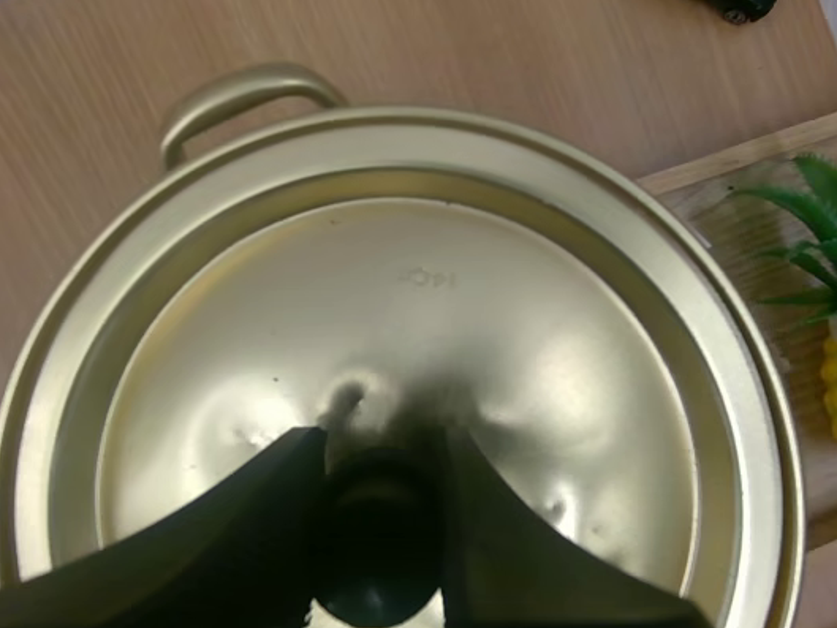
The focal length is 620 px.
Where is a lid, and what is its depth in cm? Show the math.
Location: (443, 261)
Edge pixels: (36, 326), (787, 413)
Size in pixels = sqrt((787 - 36)^2 + (413 - 326)^2) = 756 px
Physical size: about 16.2 cm
Depth = focal length * physical size / size in pixels = 620 * 16.2 / 756 = 13.3 cm
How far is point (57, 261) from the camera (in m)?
0.23
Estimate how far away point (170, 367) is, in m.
0.14
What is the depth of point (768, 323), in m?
0.25
